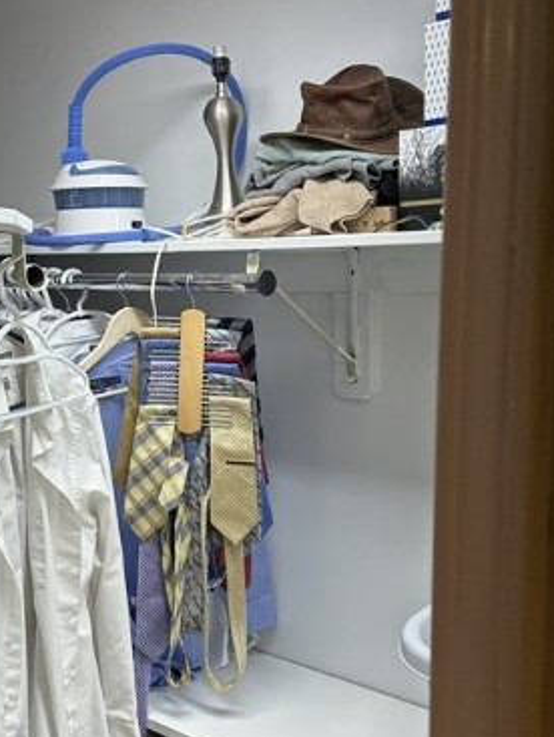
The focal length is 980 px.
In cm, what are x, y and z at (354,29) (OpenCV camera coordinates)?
(14, -64, 192)

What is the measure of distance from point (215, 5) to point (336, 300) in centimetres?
70

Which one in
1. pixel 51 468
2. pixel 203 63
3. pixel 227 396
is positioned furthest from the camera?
pixel 203 63

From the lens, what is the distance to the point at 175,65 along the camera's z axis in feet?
7.22

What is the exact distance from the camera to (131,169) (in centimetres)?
209

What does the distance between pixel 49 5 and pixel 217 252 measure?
1.05 m

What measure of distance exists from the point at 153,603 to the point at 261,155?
85 cm

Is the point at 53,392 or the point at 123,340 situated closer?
the point at 53,392

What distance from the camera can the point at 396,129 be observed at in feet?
5.68

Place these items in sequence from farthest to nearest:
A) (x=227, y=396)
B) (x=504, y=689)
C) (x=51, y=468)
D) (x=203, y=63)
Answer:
(x=203, y=63), (x=227, y=396), (x=51, y=468), (x=504, y=689)

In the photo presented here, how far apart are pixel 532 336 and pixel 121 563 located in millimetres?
1333

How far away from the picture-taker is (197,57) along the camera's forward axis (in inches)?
79.9

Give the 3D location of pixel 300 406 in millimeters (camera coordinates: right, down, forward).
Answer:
(46, 80, 2027)

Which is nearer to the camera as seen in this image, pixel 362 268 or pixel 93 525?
pixel 93 525

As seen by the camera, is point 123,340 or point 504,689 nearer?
point 504,689

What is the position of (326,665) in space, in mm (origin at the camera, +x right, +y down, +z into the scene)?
(102, 619, 2018)

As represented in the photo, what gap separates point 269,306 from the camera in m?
2.06

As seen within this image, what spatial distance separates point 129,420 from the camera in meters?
1.87

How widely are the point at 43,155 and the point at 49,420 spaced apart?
1.19 metres

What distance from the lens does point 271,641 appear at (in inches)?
83.1

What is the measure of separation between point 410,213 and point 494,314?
1.22 metres

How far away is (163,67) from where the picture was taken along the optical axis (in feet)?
7.30

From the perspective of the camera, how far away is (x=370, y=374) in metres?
1.90
